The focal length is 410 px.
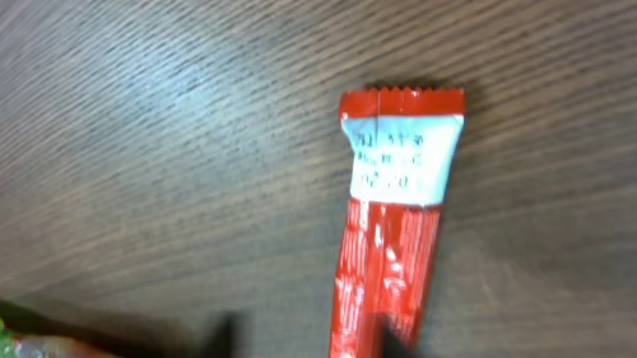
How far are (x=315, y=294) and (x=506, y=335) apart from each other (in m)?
0.067

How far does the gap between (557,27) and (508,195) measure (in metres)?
0.047

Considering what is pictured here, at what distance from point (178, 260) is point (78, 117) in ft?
0.238

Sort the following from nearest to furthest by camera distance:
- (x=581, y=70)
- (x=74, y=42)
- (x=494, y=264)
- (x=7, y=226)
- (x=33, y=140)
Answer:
(x=581, y=70) < (x=494, y=264) < (x=74, y=42) < (x=33, y=140) < (x=7, y=226)

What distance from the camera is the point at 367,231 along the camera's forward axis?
4.74 inches

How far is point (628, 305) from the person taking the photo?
0.402 ft

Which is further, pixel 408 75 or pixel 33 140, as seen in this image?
pixel 33 140

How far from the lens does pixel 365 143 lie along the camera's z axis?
0.115 meters

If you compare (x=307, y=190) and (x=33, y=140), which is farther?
(x=33, y=140)

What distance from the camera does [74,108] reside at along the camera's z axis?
0.543 ft

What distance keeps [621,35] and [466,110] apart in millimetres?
39

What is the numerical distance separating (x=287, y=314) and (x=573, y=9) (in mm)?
138

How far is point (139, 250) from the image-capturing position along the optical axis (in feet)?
0.597

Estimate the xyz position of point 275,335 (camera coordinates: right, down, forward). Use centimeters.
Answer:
(-1.8, 6.6, 17.3)

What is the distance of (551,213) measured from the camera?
0.395ft

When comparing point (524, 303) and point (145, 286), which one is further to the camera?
point (145, 286)

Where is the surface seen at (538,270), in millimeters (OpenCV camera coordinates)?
(67, 28, 128)

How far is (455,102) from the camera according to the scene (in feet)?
0.363

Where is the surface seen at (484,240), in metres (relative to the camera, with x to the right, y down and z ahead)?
(0.052, 0.019, 0.130)

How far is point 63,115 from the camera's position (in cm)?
16.9

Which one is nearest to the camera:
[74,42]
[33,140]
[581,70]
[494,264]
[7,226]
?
[581,70]

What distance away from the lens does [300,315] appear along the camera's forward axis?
16.5cm

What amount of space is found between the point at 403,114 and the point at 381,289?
0.053 meters
